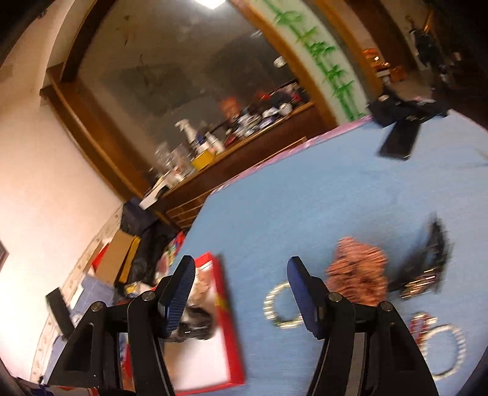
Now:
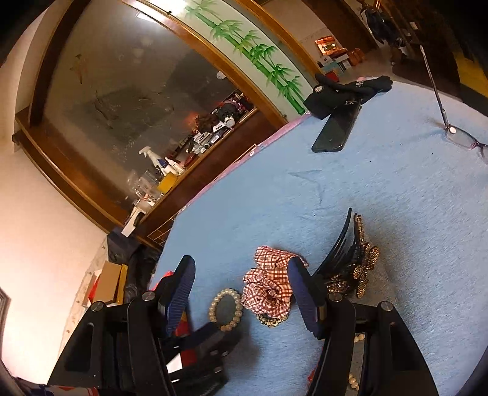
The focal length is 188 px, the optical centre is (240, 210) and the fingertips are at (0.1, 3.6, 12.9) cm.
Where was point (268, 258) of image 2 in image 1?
[355, 250]
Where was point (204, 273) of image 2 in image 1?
[244, 263]
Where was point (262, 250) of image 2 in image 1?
[347, 241]
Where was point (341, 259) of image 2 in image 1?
[421, 258]
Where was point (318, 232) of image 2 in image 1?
[393, 232]
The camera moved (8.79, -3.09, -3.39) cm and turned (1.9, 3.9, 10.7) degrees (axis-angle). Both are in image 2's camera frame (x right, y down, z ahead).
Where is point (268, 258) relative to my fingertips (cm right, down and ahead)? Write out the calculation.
In image 1: (355, 250)
Lens distortion: too large to triangulate
Depth ≈ 21.4 cm
Right of the camera ≈ 3.3 cm
Down from the camera ≈ 5.7 cm
From the fingertips = (right, down, depth) − fingertips = (3.3, 5.7, 21.4) − (0.1, 3.6, 12.9) = (3.2, 2.1, 8.5) cm
Between the fingers? no
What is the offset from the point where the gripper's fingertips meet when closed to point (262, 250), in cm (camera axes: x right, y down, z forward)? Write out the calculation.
In image 1: (347, 241)
Lens distortion: too large to triangulate
Depth ≈ 23.2 cm
Right of the camera = (x − centre x) × depth / focal length = (262 − 240) × 23.2 / 188 = 2.7 cm
Down from the camera = (y − centre y) × depth / focal length = (250 − 210) × 23.2 / 188 = 4.9 cm
From the fingertips = (right, down, depth) − fingertips = (2.7, 4.9, 23.2) − (0.1, 3.6, 12.9) = (2.6, 1.3, 10.3) cm
Between the fingers? no
